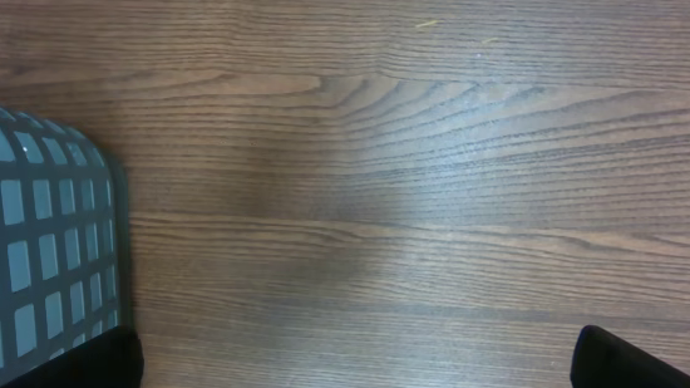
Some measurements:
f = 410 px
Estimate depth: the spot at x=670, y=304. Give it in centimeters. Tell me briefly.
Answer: 34.9 centimeters.
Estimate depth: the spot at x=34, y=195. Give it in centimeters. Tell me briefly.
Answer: 24.4 centimeters.
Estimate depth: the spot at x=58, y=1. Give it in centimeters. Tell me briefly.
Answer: 36.5 centimeters.
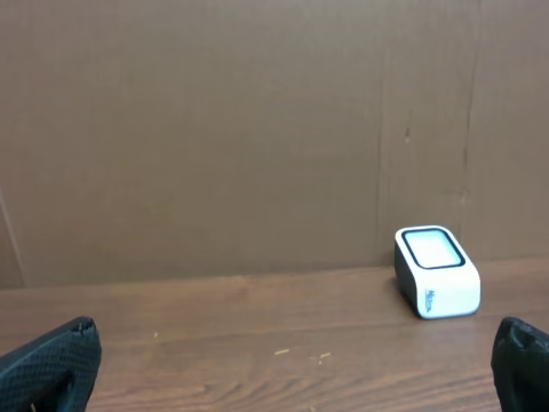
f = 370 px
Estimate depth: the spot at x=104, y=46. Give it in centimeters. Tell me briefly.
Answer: 57.7 centimeters.
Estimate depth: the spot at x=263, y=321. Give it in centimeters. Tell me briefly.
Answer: 52.6 centimeters.
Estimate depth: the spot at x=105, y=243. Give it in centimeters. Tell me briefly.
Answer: 68.7 centimeters.
